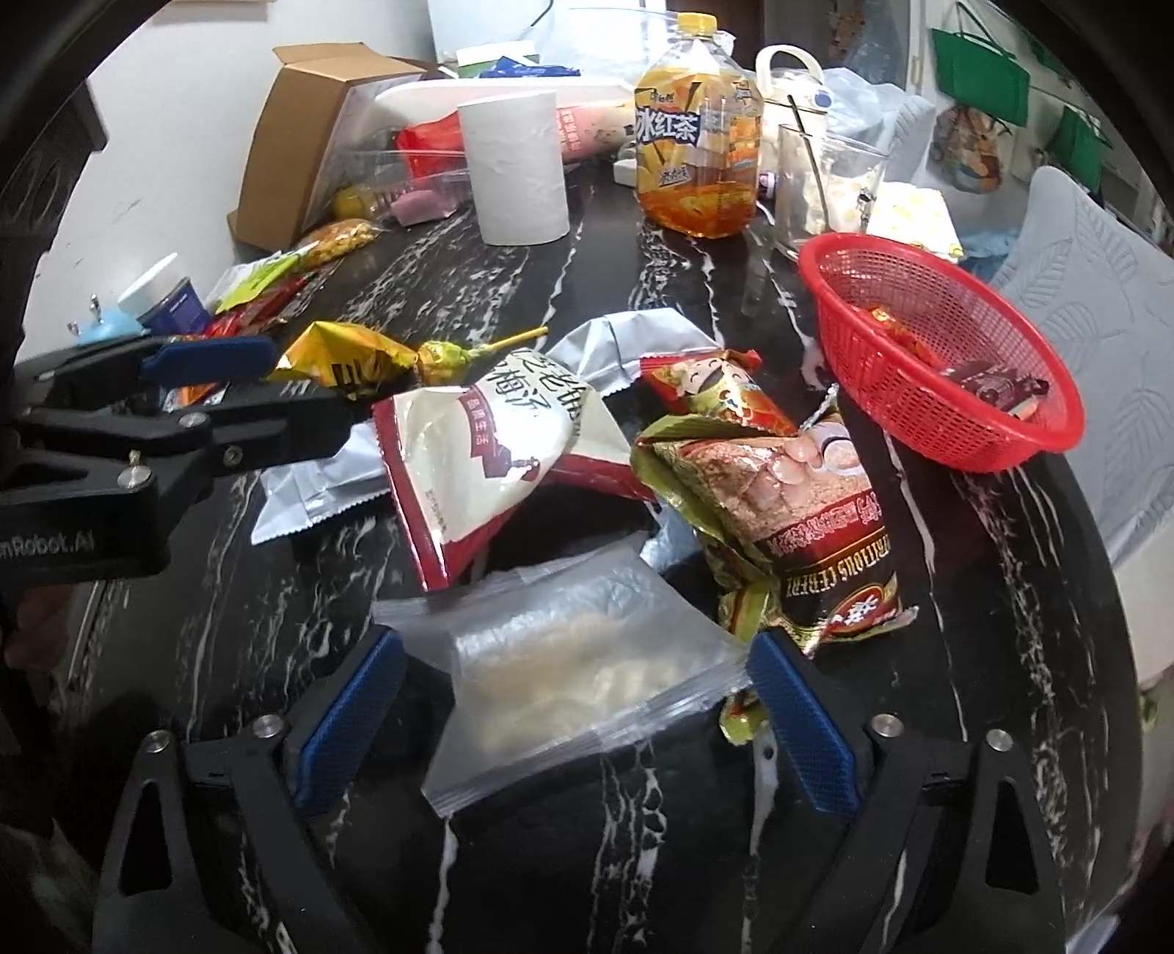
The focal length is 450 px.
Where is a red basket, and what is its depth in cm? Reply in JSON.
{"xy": [939, 303], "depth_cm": 20.3}
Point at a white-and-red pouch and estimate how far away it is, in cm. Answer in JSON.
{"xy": [467, 455], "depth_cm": 13.6}
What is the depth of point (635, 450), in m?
0.131
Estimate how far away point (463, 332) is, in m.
0.252
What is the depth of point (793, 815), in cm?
10.2
